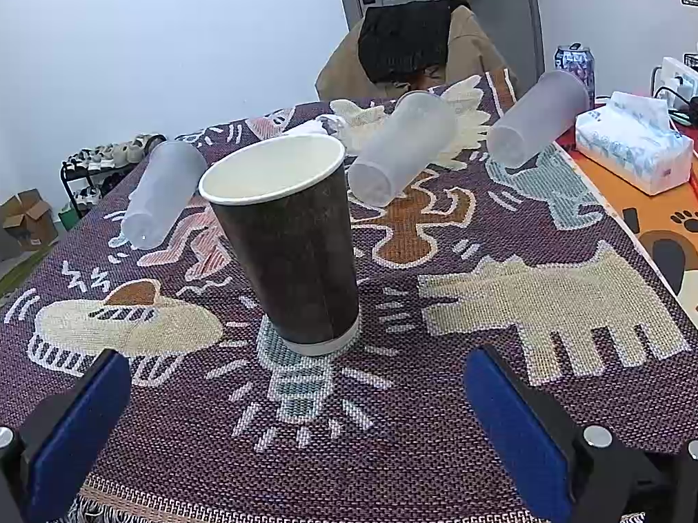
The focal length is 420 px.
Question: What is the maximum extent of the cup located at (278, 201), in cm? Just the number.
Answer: 14.0

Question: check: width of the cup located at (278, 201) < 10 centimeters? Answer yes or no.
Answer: Yes

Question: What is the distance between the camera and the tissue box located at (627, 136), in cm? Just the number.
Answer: 35.1

